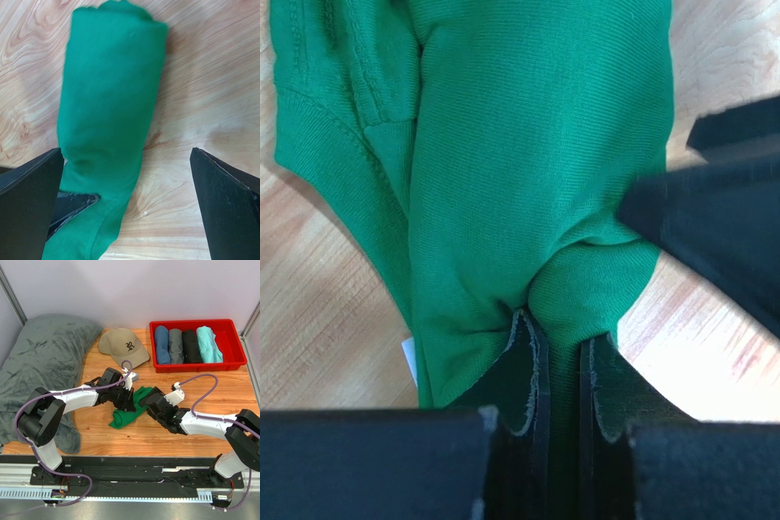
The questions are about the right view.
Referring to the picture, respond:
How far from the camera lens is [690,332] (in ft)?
0.710

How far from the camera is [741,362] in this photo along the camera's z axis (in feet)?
0.770

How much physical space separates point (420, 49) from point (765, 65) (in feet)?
0.514

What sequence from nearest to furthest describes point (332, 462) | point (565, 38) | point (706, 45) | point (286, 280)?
point (332, 462)
point (565, 38)
point (286, 280)
point (706, 45)

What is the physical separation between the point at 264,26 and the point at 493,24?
0.204 ft

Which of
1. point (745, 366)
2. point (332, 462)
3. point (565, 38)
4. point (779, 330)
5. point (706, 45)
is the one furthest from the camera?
point (745, 366)

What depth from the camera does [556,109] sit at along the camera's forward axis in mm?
121

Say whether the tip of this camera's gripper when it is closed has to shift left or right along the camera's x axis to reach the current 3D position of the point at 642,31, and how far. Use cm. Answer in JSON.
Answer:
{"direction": "right", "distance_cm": 1.8}

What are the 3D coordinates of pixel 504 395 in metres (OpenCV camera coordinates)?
(-0.002, 0.024, 0.083)

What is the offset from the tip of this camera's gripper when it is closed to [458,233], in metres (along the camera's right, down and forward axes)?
(-0.032, -0.028, -0.017)

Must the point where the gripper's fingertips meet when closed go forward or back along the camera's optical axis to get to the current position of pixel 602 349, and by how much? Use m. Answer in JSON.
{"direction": "back", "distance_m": 0.041}

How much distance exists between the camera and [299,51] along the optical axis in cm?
13.5

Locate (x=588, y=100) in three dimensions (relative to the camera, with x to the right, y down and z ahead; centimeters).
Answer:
(1.8, -4.2, 12.2)

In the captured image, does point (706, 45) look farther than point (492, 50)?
Yes

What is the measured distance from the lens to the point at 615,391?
0.083m

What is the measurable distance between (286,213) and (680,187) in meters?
0.113

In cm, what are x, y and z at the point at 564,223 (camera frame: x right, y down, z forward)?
(1.2, -1.0, 12.3)

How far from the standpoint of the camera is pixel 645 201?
101 mm

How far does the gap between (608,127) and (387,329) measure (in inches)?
3.84

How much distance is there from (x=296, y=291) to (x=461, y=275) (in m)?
0.054

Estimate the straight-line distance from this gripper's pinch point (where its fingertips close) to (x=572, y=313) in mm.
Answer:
31

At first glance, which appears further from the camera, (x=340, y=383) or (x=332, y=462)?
(x=340, y=383)

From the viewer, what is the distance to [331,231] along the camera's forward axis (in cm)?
15.0

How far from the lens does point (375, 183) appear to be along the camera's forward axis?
149 mm

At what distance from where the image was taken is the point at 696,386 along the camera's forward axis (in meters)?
0.225

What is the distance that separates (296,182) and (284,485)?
0.128 metres

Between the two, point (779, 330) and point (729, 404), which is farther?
point (729, 404)
